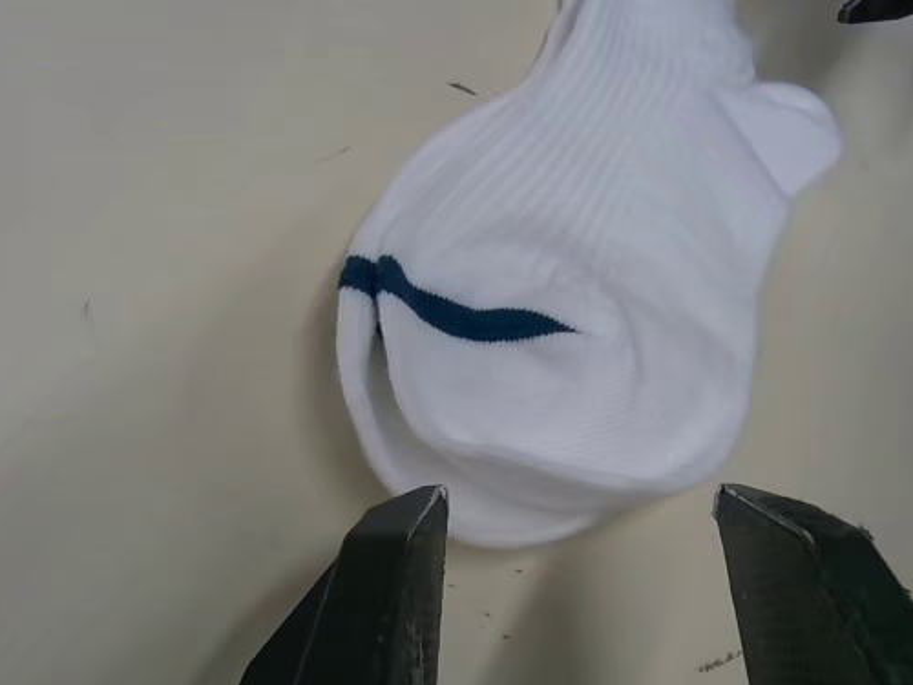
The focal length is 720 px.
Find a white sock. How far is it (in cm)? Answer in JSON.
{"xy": [552, 274], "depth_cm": 14.4}
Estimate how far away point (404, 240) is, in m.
0.136
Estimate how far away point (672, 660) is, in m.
0.122
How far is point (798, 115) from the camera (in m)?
0.251
